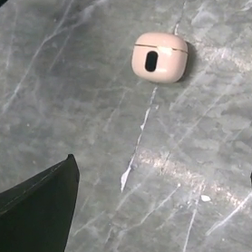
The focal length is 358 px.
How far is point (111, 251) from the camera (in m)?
0.360
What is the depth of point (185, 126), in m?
0.330
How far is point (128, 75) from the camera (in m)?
0.360
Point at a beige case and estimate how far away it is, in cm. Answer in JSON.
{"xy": [160, 56], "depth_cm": 31.7}
